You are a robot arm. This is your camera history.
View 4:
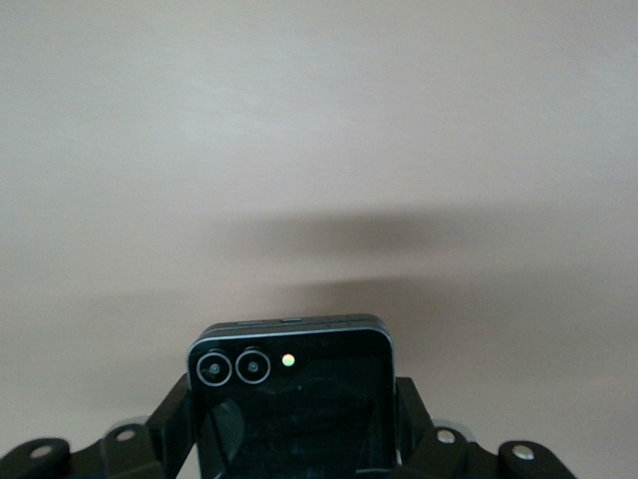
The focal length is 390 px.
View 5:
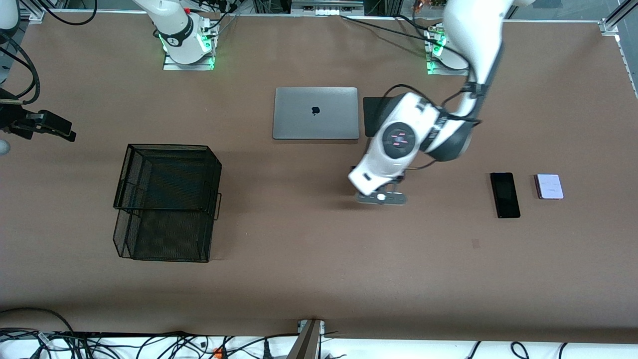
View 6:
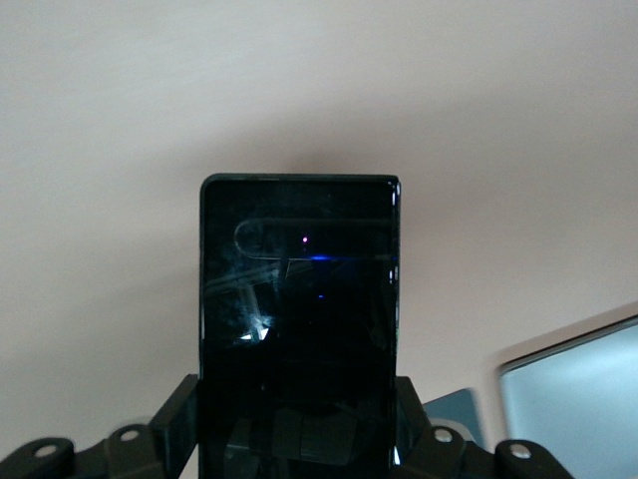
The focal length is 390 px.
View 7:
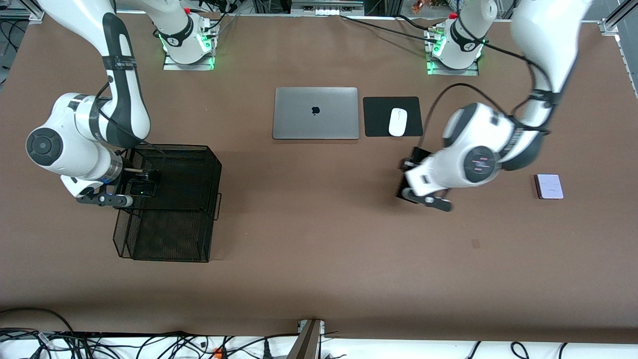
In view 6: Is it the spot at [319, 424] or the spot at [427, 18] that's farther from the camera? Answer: The spot at [427, 18].
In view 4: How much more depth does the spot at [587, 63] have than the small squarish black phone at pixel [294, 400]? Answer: 11.6 centimetres.
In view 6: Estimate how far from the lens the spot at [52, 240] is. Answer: 25.6 centimetres.
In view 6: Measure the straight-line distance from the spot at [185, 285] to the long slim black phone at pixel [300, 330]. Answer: 17.5 centimetres.
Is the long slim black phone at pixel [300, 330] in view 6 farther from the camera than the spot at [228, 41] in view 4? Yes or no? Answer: No.
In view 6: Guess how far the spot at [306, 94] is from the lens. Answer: 24.7 centimetres.
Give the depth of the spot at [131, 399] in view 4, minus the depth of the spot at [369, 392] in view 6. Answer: 16.2 centimetres.
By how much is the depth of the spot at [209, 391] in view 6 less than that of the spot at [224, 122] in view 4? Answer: 11.9 centimetres.
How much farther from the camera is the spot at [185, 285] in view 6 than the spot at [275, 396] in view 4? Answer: 15.0 centimetres.
